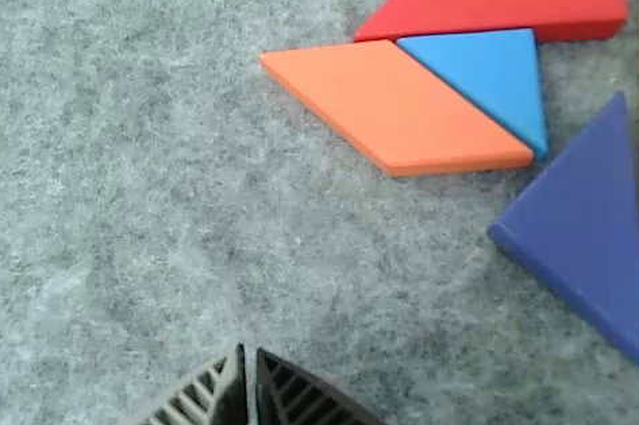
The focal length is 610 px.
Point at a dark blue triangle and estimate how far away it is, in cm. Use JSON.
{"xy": [573, 227], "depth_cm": 14.1}
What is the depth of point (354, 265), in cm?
15.2
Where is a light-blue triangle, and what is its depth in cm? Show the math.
Location: (492, 65)
Edge pixels: (470, 99), (527, 30)
Apparent span = sqrt((527 - 470)^2 + (99 - 30)^2) = 89 px
Actual span ≈ 2.3 cm
Depth = focal length * actual span / apparent span = 610 * 2.3 / 89 = 15.8 cm
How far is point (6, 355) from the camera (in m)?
0.154
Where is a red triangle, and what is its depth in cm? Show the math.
Location: (561, 0)
Edge pixels: (387, 2), (624, 2)
Apparent span = 624 - 387 = 237 px
Actual span ≈ 5.8 cm
Depth = focal length * actual span / apparent span = 610 * 5.8 / 237 = 14.9 cm
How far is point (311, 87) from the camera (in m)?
0.155
